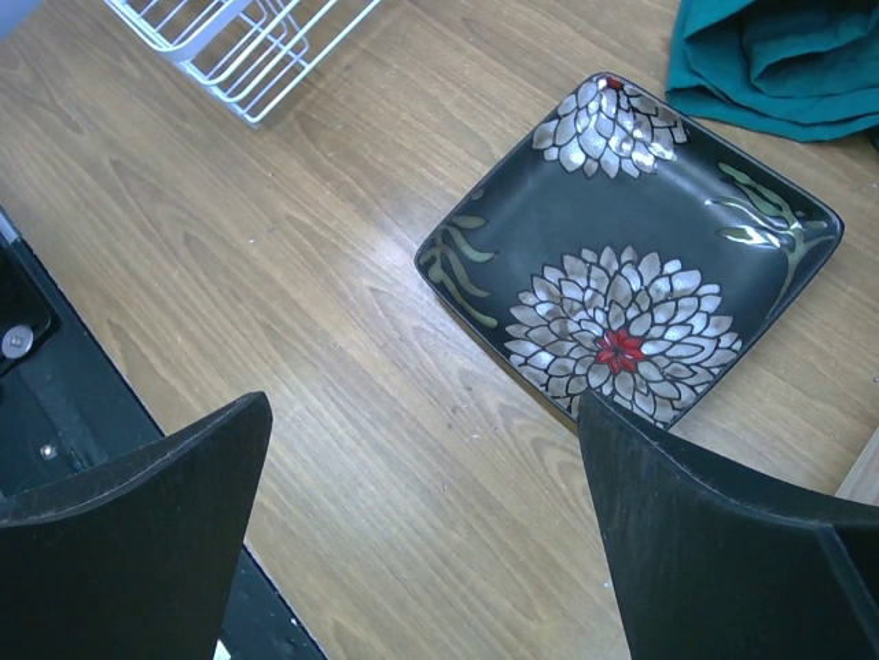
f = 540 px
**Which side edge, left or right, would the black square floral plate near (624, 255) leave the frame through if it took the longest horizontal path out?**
left

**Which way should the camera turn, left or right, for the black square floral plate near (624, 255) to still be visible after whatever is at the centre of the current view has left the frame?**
right

